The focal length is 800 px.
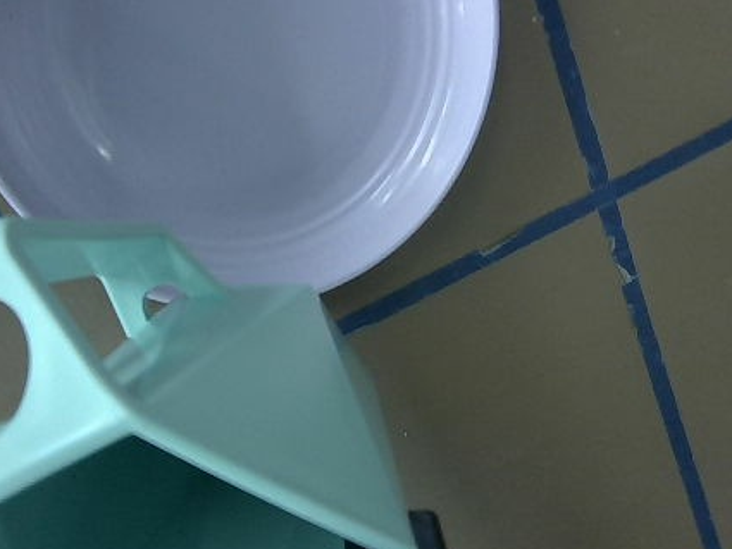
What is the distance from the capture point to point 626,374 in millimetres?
409

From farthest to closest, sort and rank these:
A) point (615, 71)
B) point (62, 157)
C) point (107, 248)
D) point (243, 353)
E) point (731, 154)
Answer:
point (731, 154) > point (615, 71) > point (62, 157) > point (107, 248) > point (243, 353)

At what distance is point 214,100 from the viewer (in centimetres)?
31.1

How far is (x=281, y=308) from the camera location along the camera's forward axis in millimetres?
185

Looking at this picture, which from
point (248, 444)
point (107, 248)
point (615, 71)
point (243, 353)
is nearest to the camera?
point (248, 444)

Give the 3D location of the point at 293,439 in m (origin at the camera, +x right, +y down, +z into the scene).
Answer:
(-0.013, 0.029, 0.140)

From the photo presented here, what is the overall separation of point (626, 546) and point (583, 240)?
0.180m

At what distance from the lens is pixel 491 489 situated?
40.6 cm

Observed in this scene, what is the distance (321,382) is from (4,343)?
0.207 metres

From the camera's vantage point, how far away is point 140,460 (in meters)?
0.203

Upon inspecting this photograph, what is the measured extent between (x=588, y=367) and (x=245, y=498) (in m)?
0.237

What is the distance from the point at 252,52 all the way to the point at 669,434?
29.0 centimetres

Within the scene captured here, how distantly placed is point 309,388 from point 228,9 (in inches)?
7.65

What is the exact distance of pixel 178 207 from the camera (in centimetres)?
31.5

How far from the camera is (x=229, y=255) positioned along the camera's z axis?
1.050ft

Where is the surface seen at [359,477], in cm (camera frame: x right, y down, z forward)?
(-0.1, 3.7, 14.4)

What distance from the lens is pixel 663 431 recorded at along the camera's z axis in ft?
1.397

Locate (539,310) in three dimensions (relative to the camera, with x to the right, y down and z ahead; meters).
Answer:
(0.083, 0.017, 0.384)

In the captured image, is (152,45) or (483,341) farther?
(483,341)

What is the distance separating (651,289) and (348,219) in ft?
0.541

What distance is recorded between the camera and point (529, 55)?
13.63 inches

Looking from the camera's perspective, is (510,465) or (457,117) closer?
(457,117)

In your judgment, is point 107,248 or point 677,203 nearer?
point 107,248
